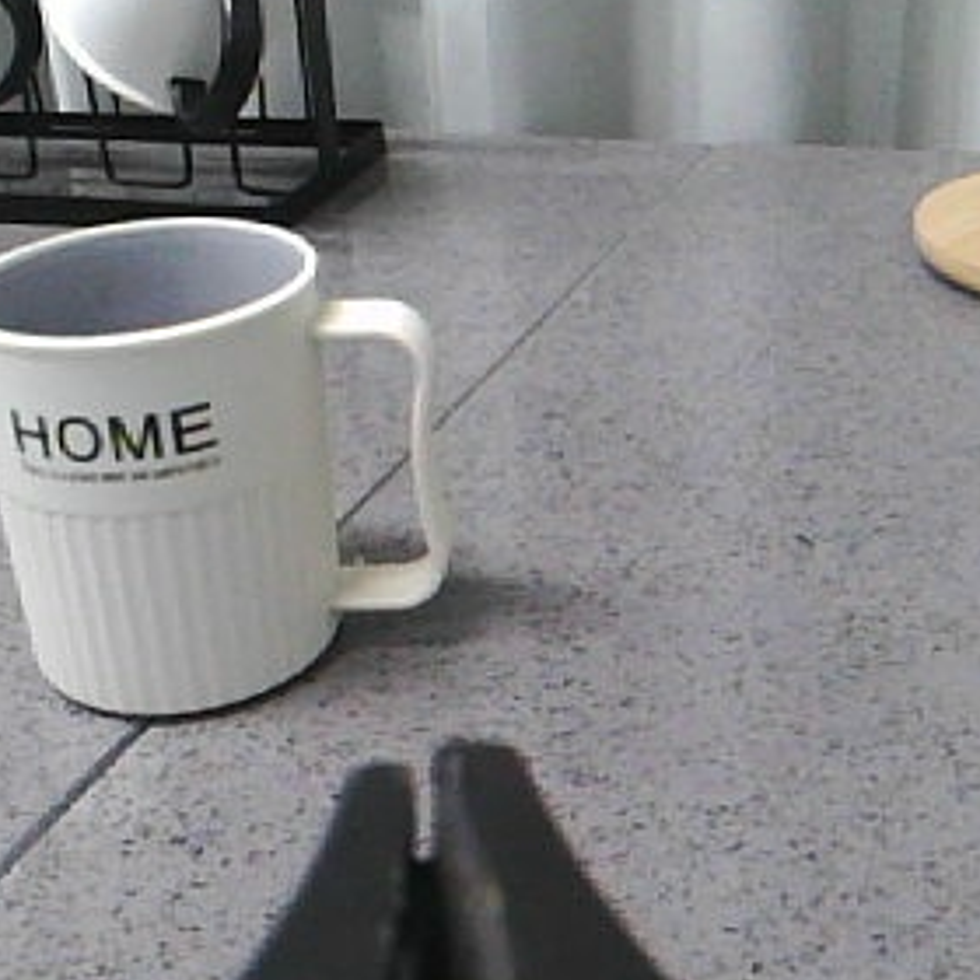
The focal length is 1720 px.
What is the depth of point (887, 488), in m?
0.477
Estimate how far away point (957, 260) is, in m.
0.598
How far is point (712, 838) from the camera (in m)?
0.349
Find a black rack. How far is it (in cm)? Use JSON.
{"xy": [15, 162], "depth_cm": 80.4}
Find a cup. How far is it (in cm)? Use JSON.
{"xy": [138, 355], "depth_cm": 35.5}
